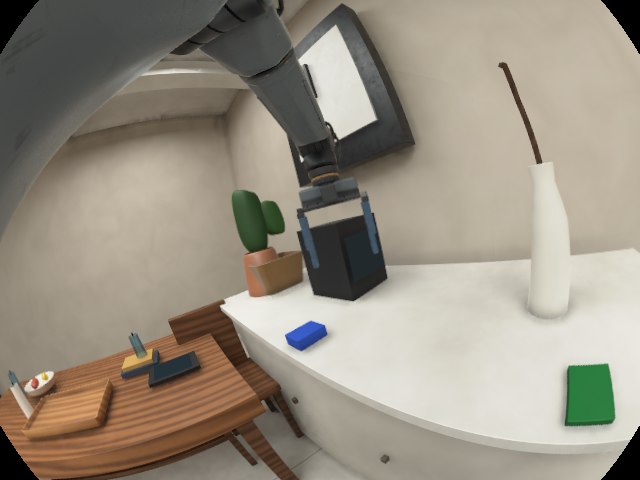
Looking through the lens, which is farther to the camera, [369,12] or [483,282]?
[369,12]

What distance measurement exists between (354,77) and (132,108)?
244.3 cm

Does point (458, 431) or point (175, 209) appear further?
point (175, 209)

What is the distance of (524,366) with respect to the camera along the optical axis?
9.00 inches

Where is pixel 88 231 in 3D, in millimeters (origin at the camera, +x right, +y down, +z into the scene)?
(-2501, -92, 1471)

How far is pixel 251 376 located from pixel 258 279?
1.825 feet

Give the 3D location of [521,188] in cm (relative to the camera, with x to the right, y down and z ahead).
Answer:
(82.6, -21.1, 63.2)

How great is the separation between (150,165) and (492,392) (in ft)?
10.075

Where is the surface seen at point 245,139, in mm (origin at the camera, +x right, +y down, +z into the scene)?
(-841, -1134, 2245)

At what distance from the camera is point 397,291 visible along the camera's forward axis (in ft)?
2.563

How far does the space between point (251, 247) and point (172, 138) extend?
2168 millimetres

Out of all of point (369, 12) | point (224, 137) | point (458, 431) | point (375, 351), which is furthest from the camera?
point (224, 137)

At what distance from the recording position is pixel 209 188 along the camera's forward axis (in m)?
2.453

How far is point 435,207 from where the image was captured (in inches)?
38.23

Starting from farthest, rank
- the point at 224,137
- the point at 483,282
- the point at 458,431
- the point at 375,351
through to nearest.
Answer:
the point at 224,137 > the point at 483,282 > the point at 375,351 > the point at 458,431

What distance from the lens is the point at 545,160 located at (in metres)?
0.514

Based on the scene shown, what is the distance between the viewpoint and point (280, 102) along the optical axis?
0.896 feet

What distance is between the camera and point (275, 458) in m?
0.585

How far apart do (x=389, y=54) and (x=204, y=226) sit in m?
2.461

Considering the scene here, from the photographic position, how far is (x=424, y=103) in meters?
0.845

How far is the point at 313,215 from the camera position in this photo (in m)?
1.681

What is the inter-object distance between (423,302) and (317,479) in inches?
41.43

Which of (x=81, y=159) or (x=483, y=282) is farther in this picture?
(x=81, y=159)
